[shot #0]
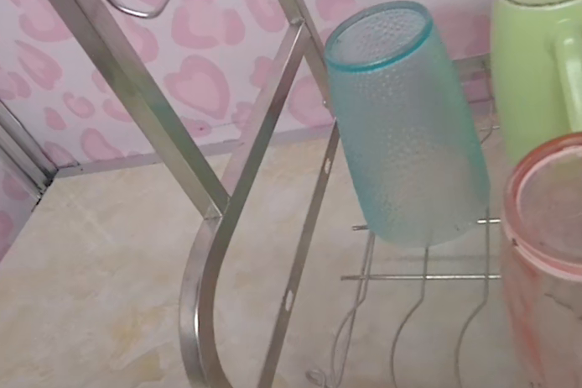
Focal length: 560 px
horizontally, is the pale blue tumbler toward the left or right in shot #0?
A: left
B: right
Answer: B
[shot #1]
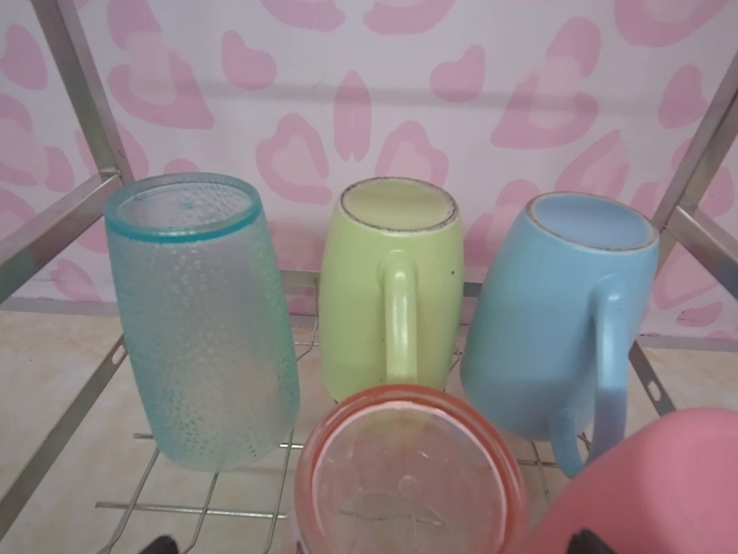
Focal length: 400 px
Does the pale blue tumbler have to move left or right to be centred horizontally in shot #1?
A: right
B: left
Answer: A
